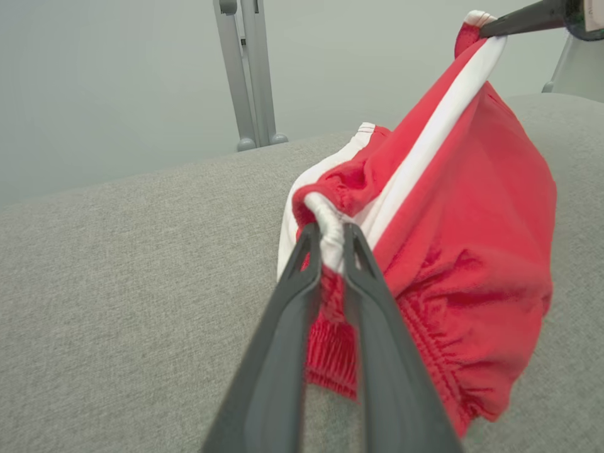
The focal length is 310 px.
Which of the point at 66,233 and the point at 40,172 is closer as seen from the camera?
the point at 66,233

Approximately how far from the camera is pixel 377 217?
0.127 m

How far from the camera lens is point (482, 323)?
0.129 meters

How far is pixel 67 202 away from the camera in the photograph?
0.292 m

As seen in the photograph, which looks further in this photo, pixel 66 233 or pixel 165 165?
pixel 165 165

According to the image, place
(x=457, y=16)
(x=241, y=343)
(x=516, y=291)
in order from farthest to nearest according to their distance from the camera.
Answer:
(x=457, y=16)
(x=241, y=343)
(x=516, y=291)

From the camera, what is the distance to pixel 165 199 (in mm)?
278

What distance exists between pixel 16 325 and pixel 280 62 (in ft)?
1.828

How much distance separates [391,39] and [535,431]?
703mm

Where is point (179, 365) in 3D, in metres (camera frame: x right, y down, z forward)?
(-0.062, 0.071, 0.161)

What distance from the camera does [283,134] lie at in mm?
673

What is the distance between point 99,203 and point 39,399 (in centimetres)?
17.5

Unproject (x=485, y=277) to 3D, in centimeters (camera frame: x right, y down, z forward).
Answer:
(8.0, 2.2, 13.0)

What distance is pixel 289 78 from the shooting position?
0.604m

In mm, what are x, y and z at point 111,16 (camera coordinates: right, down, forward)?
(-288, -318, 458)

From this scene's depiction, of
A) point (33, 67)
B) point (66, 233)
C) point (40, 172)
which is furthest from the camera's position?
point (40, 172)

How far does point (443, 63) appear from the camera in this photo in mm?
707

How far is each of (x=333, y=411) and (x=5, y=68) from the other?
63.1 centimetres

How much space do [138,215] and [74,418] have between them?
6.06 inches

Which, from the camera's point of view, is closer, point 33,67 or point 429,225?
point 429,225

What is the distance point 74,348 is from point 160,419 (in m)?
0.068

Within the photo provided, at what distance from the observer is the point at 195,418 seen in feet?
0.470

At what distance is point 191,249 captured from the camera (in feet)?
0.731
